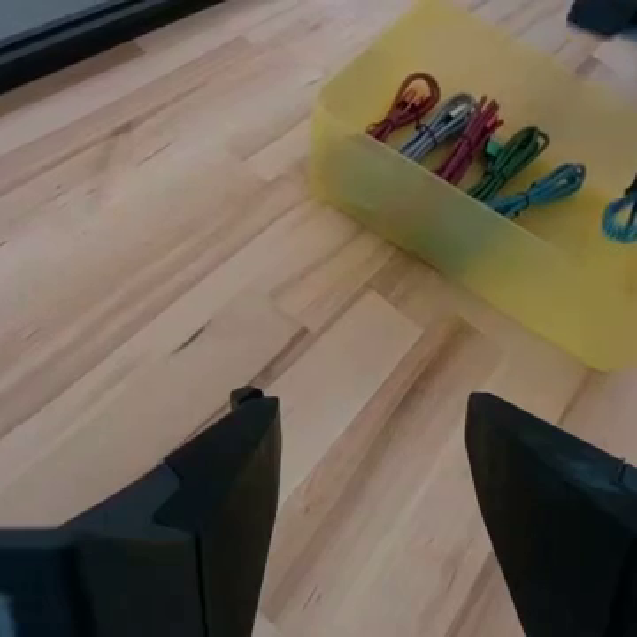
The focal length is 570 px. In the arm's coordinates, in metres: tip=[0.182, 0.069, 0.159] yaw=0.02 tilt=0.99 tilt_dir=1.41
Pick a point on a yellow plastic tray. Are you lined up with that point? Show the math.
Yellow plastic tray: pixel (611, 298)
Going straight down, the gripper lands at: (248, 594)
Offset right in the picture ≈ 0.173 m
Offset up in the picture ≈ 0.142 m
Picture right, in the arm's axes = (cos(yaw), sin(yaw)) = (cos(0.02), sin(0.02)) = (1.000, 0.020)
Picture up, in the arm's axes = (-sin(yaw), cos(yaw)) = (-0.020, 1.000)
Move = offset right × picture right + offset up × picture up = 0.173 × (1.000, 0.020) + 0.142 × (-0.020, 1.000) = (0.170, 0.145) m
New position = tip + move = (0.182, 0.069) + (0.170, 0.145) = (0.352, 0.214) m
Length of the move = √(0.170² + 0.145²) = 0.223 m
Lined up (within 0.02 m)? 0.223 ≥ 0.02, so no
